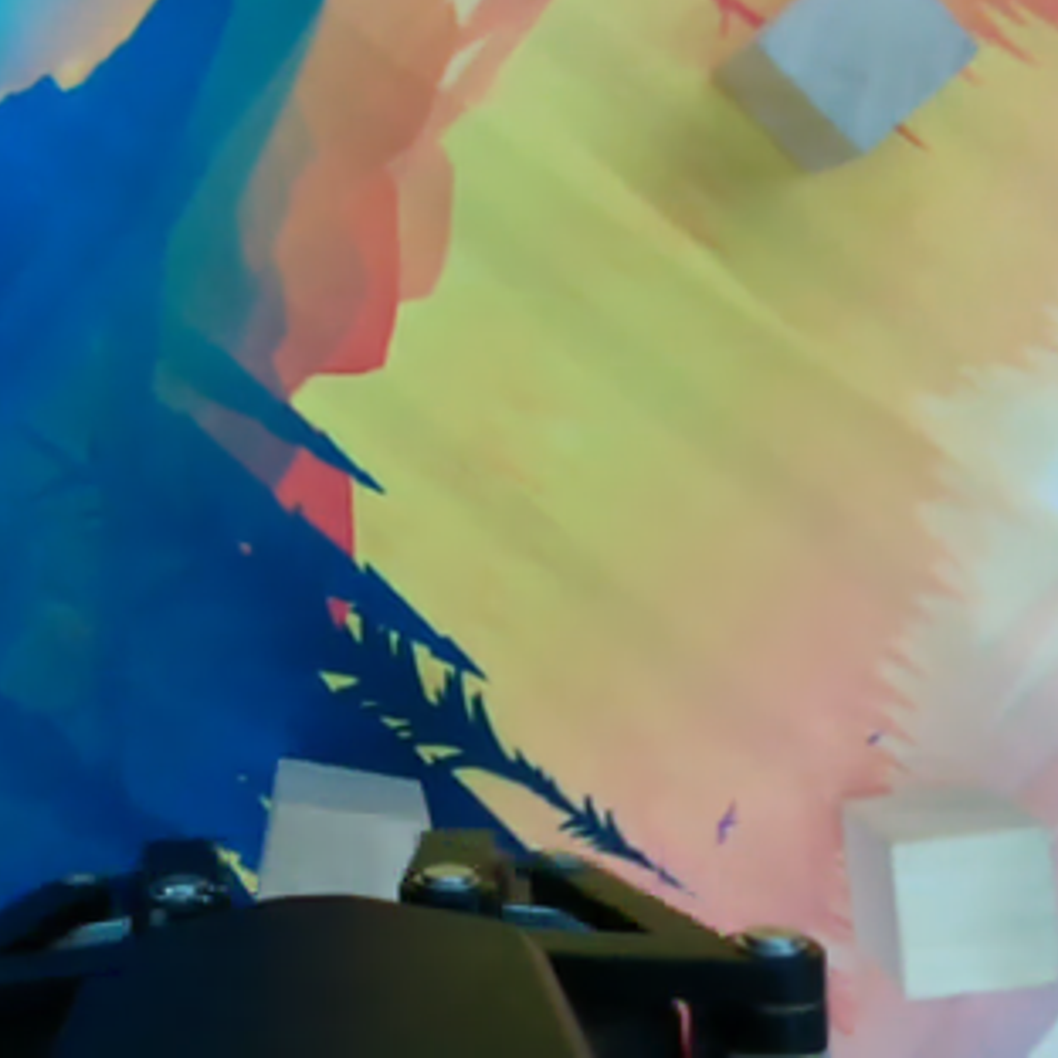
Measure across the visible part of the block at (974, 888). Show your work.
Actual size ≈ 3.8 cm
Endpoints: (851, 903), (1053, 879)
Size in the image = √((1053 − 851)² + (903 − 879)²) = 203 px
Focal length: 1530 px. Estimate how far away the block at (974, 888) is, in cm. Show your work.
Distance = focal length × actual size ÷ size in the image = 1530 × 3.8 ÷ 203 = 28.6 cm
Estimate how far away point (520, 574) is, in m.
0.313
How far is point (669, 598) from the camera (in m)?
0.314
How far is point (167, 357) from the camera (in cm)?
30.9
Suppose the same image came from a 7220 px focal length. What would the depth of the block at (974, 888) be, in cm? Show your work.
Distance = focal length × actual size ÷ size in the image = 7220 × 3.8 ÷ 203 = 135.2 cm
